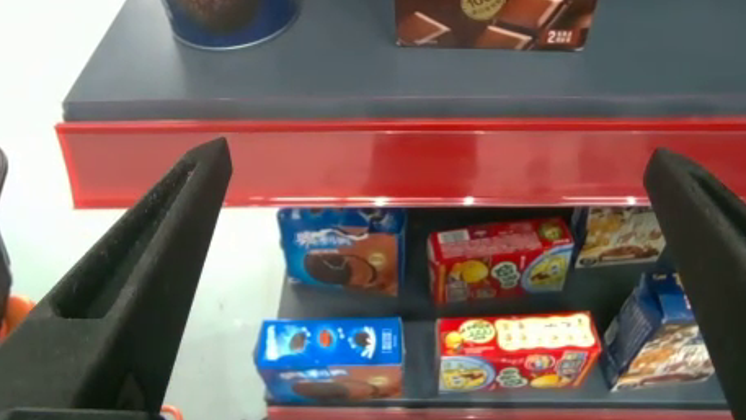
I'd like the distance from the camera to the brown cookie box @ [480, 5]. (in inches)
Around 9 in
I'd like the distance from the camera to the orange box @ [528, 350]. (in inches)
Around 18 in
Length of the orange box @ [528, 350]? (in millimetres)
Around 141 mm
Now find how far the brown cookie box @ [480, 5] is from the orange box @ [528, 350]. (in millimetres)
Around 331 mm
